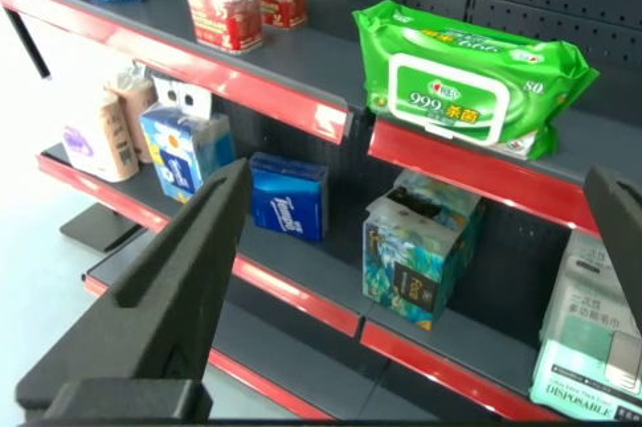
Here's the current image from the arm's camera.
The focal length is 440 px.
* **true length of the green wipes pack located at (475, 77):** 19 centimeters.
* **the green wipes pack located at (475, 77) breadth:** 11 centimeters.
